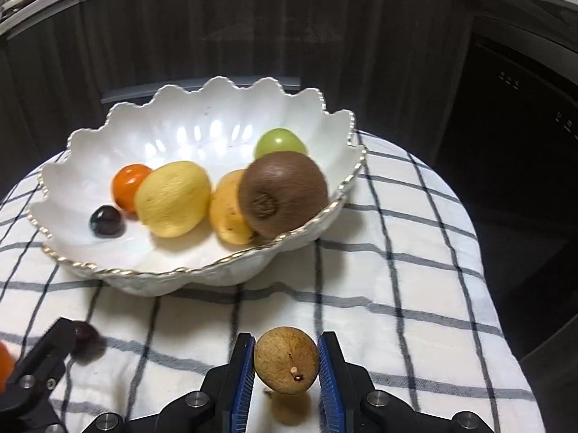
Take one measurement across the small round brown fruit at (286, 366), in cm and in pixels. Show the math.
Physical size: about 2.6 cm
Opposite edges: (286, 326), (286, 395)
Size in pixels = 395 - 326 = 69 px
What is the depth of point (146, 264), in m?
0.214
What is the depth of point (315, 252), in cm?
23.2
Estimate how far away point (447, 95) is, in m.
0.631
